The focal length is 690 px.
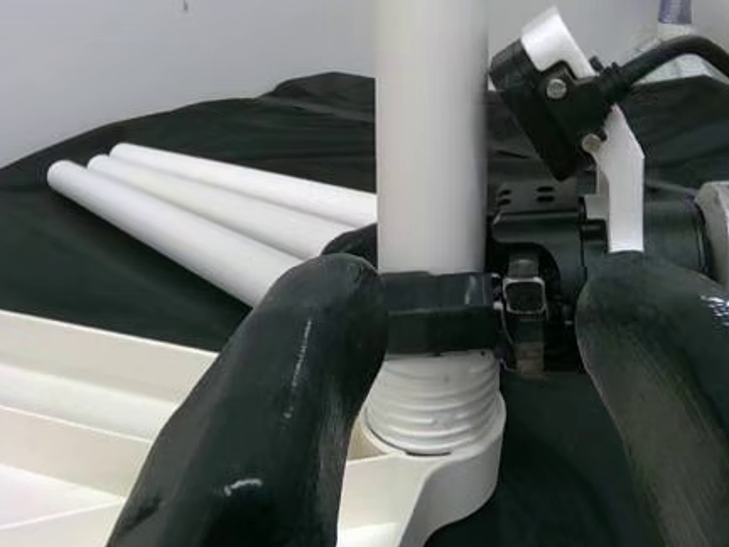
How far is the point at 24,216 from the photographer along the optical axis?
1.520 ft

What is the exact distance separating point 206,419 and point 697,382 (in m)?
0.047

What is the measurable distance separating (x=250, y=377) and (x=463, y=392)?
165 mm

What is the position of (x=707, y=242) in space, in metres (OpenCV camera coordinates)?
(0.108, -0.010, 0.205)

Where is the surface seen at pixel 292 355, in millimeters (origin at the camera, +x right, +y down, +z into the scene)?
(-7, 8, 72)

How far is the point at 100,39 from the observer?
0.583 metres

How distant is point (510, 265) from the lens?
207 mm

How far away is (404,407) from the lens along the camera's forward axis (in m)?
0.229

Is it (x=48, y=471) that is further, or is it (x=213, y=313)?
(x=213, y=313)

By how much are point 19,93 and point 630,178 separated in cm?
51.1

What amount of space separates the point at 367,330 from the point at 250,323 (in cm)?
1.7

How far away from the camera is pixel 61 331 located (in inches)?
12.21

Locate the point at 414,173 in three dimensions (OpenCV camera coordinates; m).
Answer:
(0.015, -0.030, 0.200)

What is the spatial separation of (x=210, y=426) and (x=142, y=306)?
1.046 ft

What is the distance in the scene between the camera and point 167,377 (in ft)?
0.958

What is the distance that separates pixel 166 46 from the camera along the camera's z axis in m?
0.627

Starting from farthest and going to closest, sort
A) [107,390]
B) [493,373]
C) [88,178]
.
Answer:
[88,178]
[107,390]
[493,373]

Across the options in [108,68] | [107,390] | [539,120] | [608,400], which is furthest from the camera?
[108,68]

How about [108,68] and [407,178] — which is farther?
[108,68]

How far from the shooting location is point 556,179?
0.219 metres

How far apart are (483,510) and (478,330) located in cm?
8.6

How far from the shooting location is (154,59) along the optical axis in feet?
2.045

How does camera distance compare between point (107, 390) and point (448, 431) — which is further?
point (107, 390)
